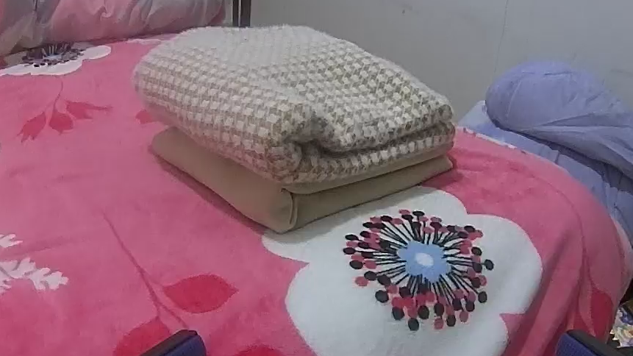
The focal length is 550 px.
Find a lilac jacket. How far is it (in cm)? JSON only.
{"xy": [553, 109], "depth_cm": 75.9}
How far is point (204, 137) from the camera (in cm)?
44.2
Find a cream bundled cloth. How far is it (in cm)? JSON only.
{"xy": [299, 126], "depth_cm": 40.1}
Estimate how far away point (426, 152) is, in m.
0.53
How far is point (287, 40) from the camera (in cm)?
55.1
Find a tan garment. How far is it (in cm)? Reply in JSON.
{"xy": [275, 206], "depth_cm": 43.5}
